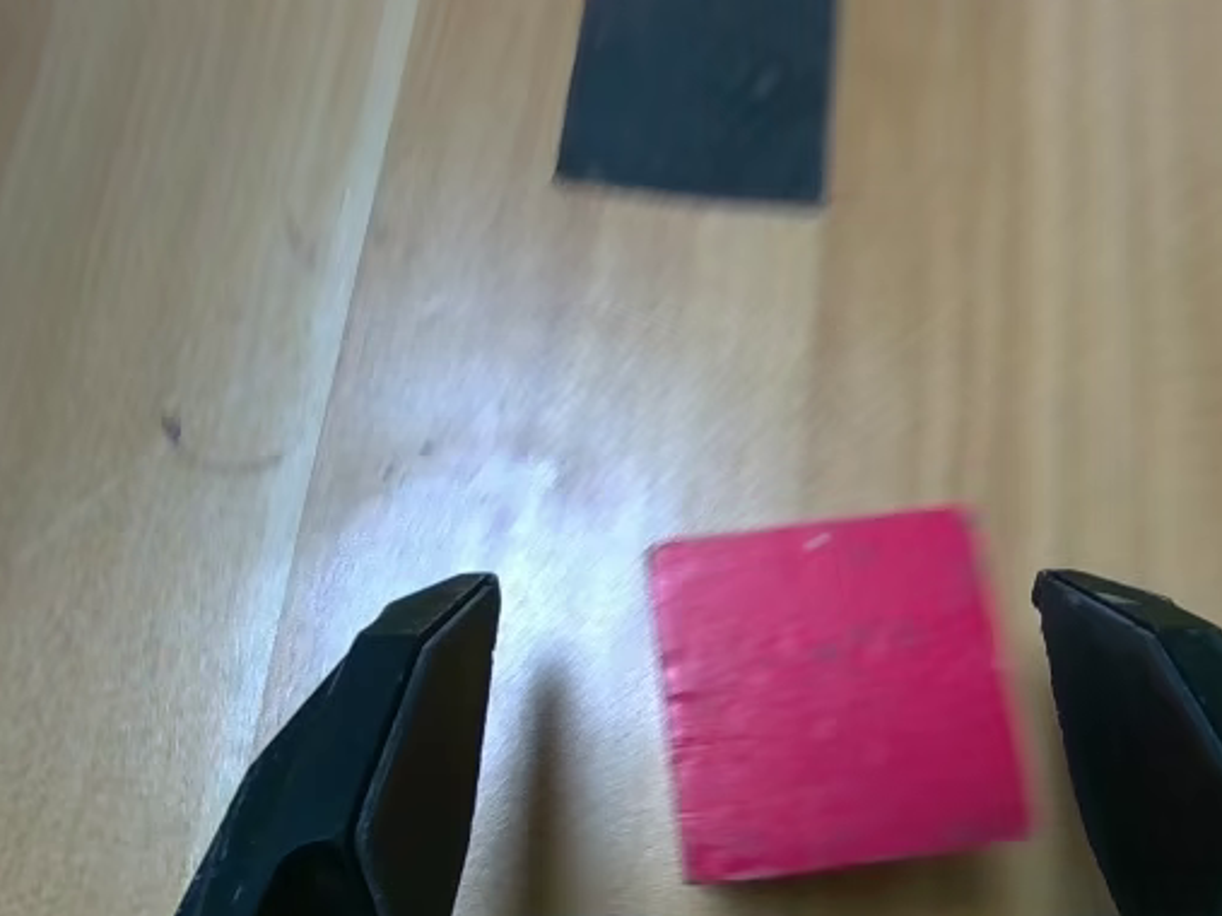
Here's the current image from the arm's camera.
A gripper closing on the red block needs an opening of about 0.04 m.
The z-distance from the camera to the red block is 0.10 m.
